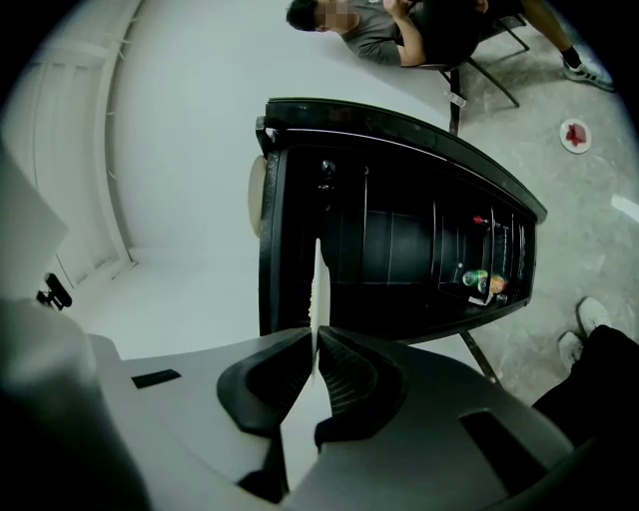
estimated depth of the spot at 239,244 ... 95.1 centimetres
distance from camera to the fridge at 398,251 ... 54.5 centimetres
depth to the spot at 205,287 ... 84.2 centimetres
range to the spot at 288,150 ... 21.4 centimetres
